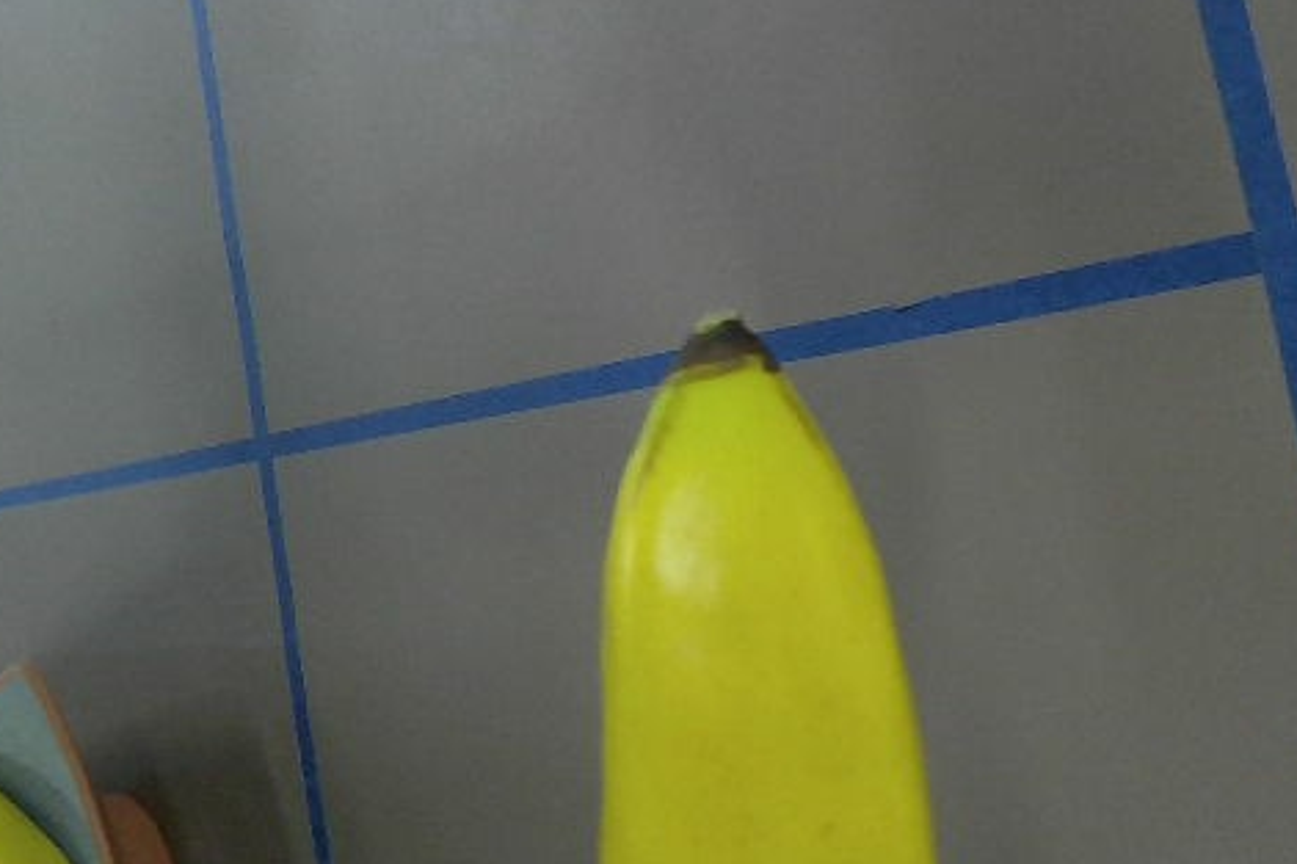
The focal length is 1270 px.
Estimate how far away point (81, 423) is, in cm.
62.5
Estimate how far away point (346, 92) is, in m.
0.486
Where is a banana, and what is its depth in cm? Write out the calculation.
Location: (765, 832)
Endpoints: (602, 637), (895, 637)
Size in the image = 895 - 602 = 293 px
Real size ≈ 3.3 cm
Distance from the camera = focal length · real size / size in the image = 1270 · 3.3 / 293 = 14.3 cm
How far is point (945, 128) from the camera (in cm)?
33.3
